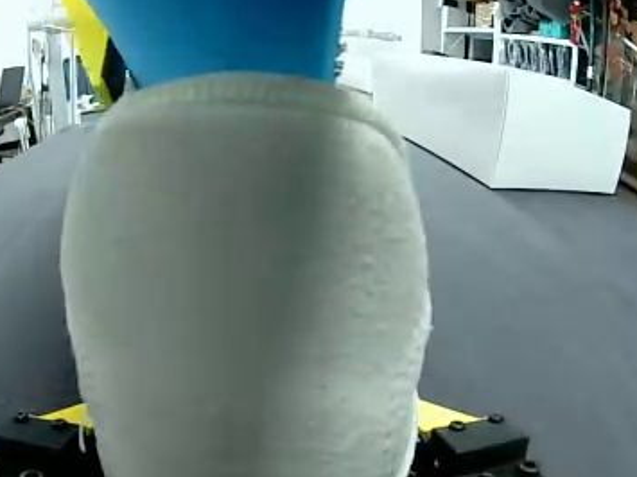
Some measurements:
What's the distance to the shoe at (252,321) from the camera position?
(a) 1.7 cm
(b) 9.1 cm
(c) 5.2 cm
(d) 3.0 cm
c
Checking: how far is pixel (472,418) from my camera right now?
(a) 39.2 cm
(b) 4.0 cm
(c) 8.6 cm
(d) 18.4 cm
c
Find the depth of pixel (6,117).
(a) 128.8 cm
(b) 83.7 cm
a
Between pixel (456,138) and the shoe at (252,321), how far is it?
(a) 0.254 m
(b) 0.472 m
b
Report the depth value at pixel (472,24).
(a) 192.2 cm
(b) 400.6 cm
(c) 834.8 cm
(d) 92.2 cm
b
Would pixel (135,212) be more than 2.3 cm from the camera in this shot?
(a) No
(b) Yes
b
